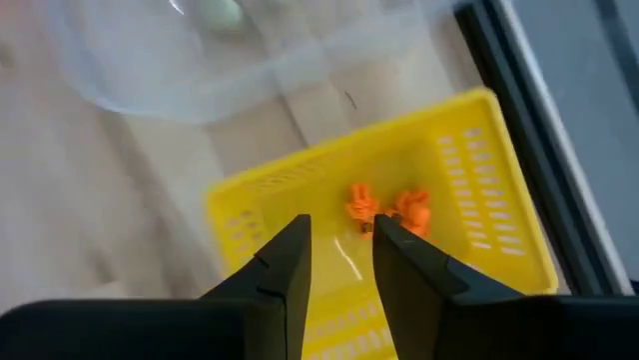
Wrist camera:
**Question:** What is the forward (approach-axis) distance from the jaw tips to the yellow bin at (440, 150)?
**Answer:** About 107 mm

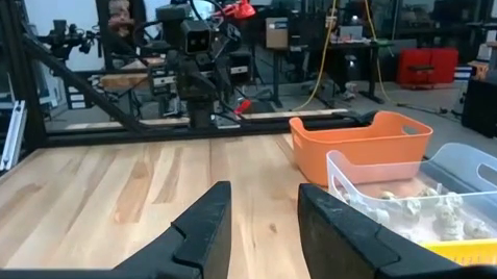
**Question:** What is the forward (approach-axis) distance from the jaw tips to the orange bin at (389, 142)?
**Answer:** About 366 mm

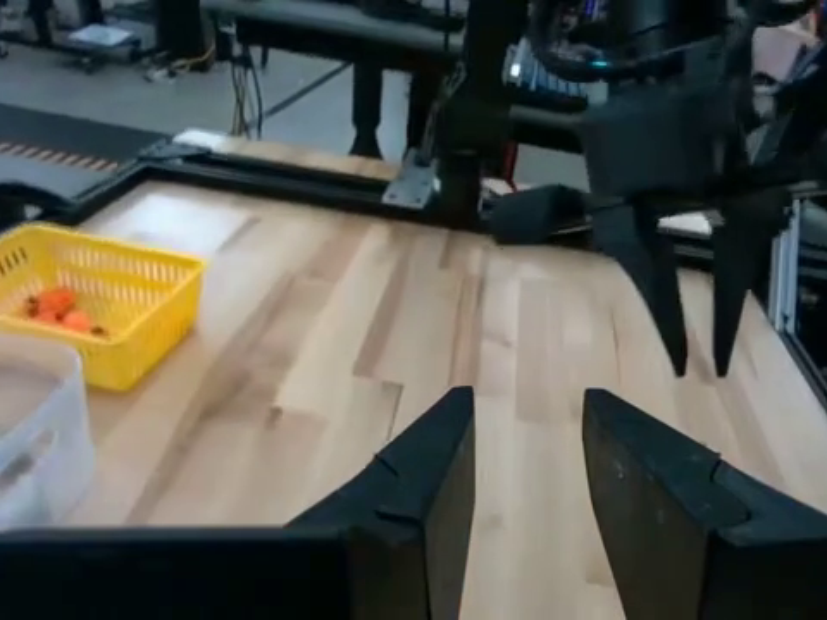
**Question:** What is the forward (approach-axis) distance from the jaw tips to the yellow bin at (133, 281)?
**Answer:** About 330 mm

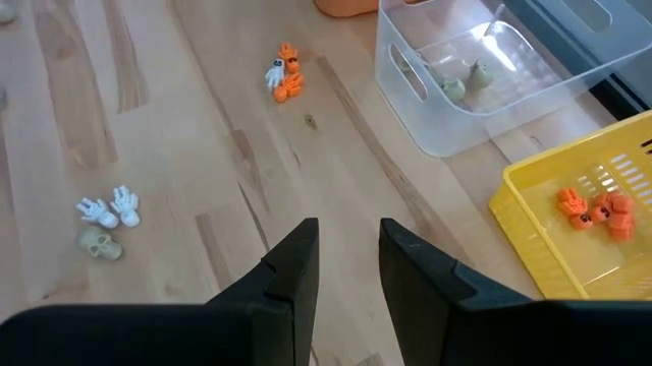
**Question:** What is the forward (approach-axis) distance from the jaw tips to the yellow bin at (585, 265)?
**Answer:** About 126 mm

